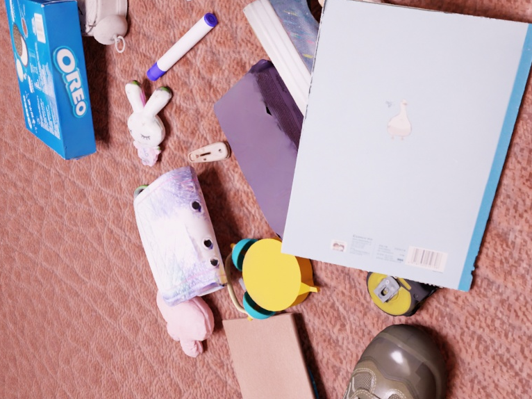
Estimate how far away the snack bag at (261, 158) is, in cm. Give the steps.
Edges: (216, 101), (283, 234)
True size ≈ 16.7 cm
Size in pixels = sqrt((283 - 216)^2 + (234 - 101)^2) = 149 px
Focal length ≈ 640 px
Distance from the camera = focal length * true size / size in pixels = 640 * 16.7 / 149 = 71.7 cm
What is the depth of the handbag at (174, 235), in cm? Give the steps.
Edges: (159, 176), (198, 296)
True size ≈ 16.5 cm
Size in pixels = sqrt((198 - 159)^2 + (296 - 176)^2) = 126 px
Distance from the camera = focal length * true size / size in pixels = 640 * 16.5 / 126 = 83.8 cm
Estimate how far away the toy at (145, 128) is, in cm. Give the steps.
Edges: (162, 86), (148, 166)
True size ≈ 11.5 cm
Size in pixels = sqrt((162 - 148)^2 + (166 - 86)^2) = 81 px
Distance from the camera = focal length * true size / size in pixels = 640 * 11.5 / 81 = 90.9 cm
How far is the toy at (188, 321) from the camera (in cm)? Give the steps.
Edges: (157, 293), (196, 356)
True size ≈ 10.5 cm
Size in pixels = sqrt((196 - 157)^2 + (356 - 293)^2) = 74 px
Distance from the camera = focal length * true size / size in pixels = 640 * 10.5 / 74 = 90.8 cm
